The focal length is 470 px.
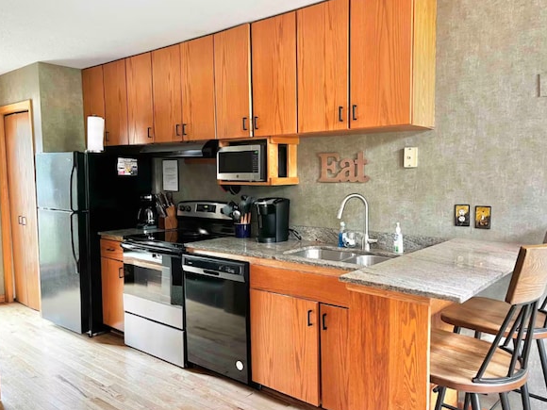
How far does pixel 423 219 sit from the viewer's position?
9.10 feet

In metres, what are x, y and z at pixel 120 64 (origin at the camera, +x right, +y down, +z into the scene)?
(-1.30, -1.19, 4.03)

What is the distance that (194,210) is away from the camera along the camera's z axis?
3967 millimetres

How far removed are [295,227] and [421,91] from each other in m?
1.29

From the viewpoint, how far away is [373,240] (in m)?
2.96

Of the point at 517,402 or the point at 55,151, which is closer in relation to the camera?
the point at 517,402

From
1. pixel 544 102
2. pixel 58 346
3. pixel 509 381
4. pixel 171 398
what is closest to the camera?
pixel 509 381

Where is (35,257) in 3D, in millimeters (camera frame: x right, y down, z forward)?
(-2293, 509, 4558)

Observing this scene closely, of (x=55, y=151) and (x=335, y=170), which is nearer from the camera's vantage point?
(x=335, y=170)

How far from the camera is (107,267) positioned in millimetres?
3900

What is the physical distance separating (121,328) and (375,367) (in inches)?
101

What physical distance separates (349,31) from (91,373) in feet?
8.94

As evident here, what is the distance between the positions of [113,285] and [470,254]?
2788mm

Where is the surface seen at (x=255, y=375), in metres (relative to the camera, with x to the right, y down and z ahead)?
(-0.11, 1.04, 2.87)

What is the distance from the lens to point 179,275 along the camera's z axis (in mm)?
3209

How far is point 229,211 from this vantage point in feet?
12.0

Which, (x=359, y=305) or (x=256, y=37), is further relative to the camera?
(x=256, y=37)

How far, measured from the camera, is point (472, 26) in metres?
2.53

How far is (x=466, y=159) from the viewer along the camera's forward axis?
8.54 ft

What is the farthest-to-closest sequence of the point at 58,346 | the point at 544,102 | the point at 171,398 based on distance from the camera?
the point at 58,346, the point at 171,398, the point at 544,102

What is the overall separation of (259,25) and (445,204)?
5.25ft

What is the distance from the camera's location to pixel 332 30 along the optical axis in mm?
2697

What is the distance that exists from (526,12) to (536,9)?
0.14 ft
